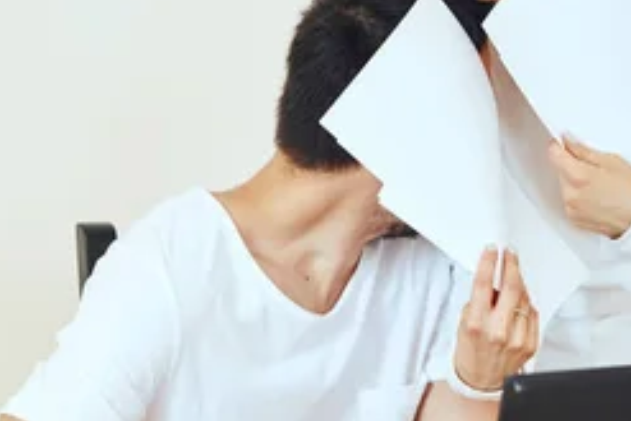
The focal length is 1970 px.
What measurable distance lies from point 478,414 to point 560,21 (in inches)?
16.4

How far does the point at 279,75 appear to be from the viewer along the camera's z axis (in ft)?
10.6

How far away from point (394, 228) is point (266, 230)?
0.45 feet

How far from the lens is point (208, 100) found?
3.20m

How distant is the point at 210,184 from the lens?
3.22 metres

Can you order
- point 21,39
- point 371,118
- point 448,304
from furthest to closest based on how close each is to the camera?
1. point 21,39
2. point 448,304
3. point 371,118

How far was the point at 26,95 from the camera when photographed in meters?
3.12

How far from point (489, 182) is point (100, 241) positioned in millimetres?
492

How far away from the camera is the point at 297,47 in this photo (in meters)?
2.01

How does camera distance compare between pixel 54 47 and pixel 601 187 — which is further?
pixel 54 47

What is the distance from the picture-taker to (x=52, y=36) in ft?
10.3

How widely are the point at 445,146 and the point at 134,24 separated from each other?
1409 mm

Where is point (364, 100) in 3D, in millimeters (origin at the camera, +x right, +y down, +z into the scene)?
(44, -101, 1814)

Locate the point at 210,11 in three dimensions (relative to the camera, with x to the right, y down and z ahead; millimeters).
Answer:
(-170, -324, 3200)

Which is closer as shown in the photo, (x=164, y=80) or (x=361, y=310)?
(x=361, y=310)

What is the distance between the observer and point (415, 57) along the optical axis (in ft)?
6.01

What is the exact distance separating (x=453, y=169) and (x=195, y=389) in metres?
0.38

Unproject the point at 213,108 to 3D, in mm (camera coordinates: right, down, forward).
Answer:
(-166, -166, 3205)

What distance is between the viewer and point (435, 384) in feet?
6.95

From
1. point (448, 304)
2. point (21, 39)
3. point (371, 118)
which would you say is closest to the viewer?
point (371, 118)

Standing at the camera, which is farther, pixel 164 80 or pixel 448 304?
pixel 164 80

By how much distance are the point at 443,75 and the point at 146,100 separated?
4.56 ft

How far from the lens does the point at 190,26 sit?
319 centimetres
